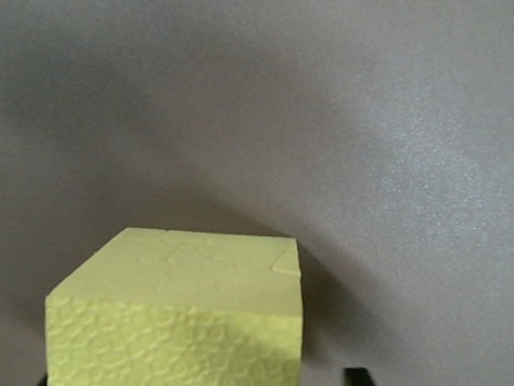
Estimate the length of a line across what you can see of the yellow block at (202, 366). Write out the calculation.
True size ≈ 5.7 cm
Endpoints: (48, 366), (298, 366)
Size in the image = 298 - 48 = 250 px
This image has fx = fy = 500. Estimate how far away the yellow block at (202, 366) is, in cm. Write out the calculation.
Distance = focal length * true size / size in the image = 500 * 5.7 / 250 = 11.4 cm
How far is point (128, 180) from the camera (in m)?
0.17
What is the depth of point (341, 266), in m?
0.17
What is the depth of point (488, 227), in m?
0.16
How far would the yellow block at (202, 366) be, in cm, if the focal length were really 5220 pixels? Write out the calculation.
Distance = focal length * true size / size in the image = 5220 * 5.7 / 250 = 119.0 cm
